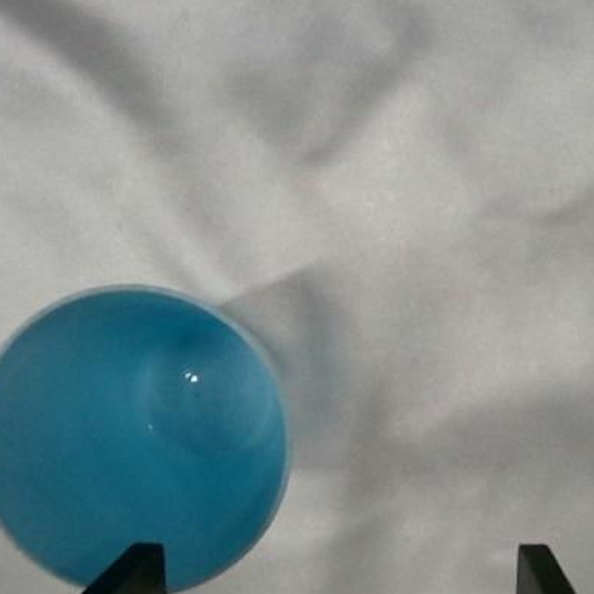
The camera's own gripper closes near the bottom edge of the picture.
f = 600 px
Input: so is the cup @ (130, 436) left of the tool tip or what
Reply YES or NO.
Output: YES
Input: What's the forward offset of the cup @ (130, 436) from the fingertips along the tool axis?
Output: 4.7 centimeters from the fingertips.
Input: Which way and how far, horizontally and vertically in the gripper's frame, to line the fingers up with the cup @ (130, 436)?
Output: Move 7.8 centimeters to the left and 2.6 centimeters up.
